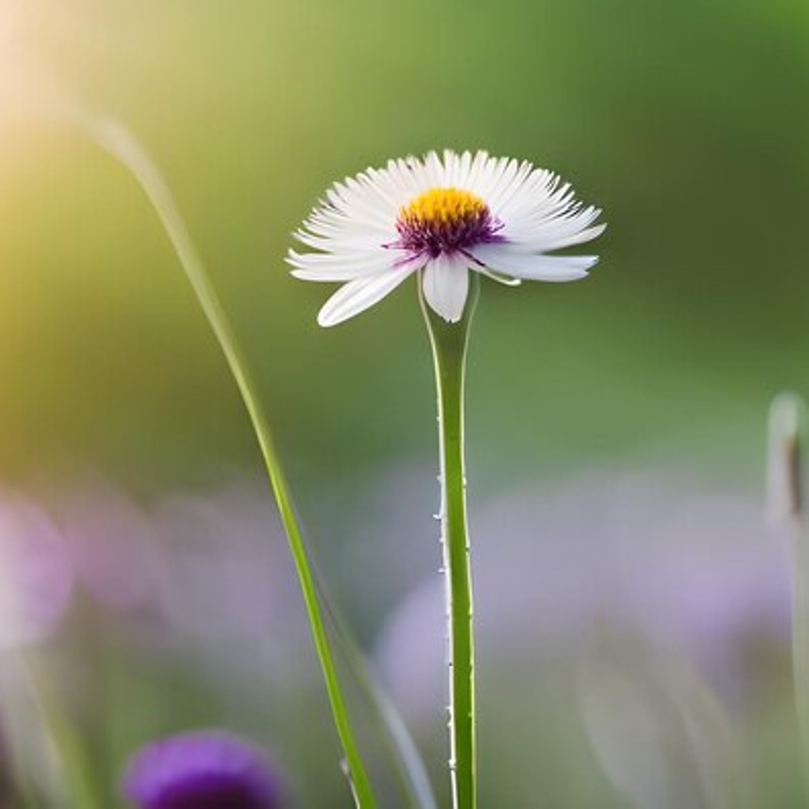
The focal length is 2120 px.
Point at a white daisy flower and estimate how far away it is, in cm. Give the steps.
Position in the image: (442, 231)
Endpoints: (287, 256), (597, 211)
Size in pixels = √((597 − 287)² + (256 − 211)²) = 313 px
Physical size ≈ 4.1 cm
Distance = focal length × physical size ÷ size in pixels = 2120 × 4.1 ÷ 313 = 27.8 cm
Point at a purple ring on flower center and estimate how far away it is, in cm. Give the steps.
Position in the image: (444, 223)
Endpoints: (397, 229), (501, 221)
Size in pixels = √((501 − 397)² + (229 − 221)²) = 104 px
Physical size ≈ 1.4 cm
Distance = focal length × physical size ÷ size in pixels = 2120 × 1.4 ÷ 104 = 28.5 cm
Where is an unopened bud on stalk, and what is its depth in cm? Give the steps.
Position in the image: (787, 460)
Endpoints: (785, 524), (787, 393)
Size in pixels = √((787 − 785)² + (524 − 393)²) = 131 px
Physical size ≈ 1.9 cm
Distance = focal length × physical size ÷ size in pixels = 2120 × 1.9 ÷ 131 = 30.7 cm
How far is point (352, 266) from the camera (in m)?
0.28
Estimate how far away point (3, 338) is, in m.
0.51
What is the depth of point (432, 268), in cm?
27.1
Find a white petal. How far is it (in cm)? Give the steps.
Position in the image: (532, 264)
Endpoints: (468, 254), (587, 270)
Size in pixels = √((587 − 468)² + (270 − 254)²) = 120 px
Physical size ≈ 1.5 cm
Distance = focal length × physical size ÷ size in pixels = 2120 × 1.5 ÷ 120 = 26.5 cm
